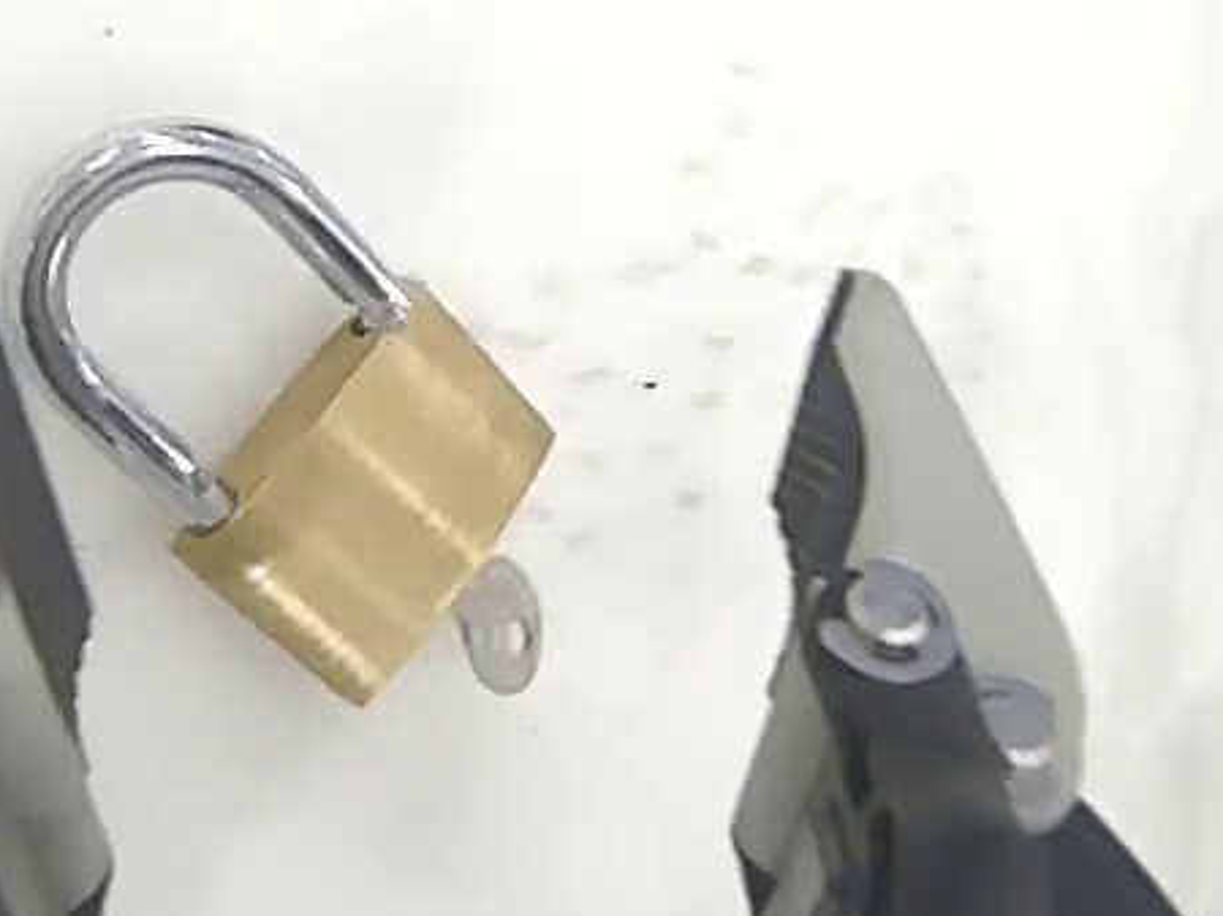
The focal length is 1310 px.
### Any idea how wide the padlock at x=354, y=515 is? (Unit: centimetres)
Around 4.4 centimetres, I'd say.

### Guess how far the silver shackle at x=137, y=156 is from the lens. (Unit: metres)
The silver shackle at x=137, y=156 sits about 0.148 metres away.

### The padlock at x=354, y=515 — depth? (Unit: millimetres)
It's about 163 millimetres away.

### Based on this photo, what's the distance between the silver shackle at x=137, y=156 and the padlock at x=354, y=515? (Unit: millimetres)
Looks like 52 millimetres.

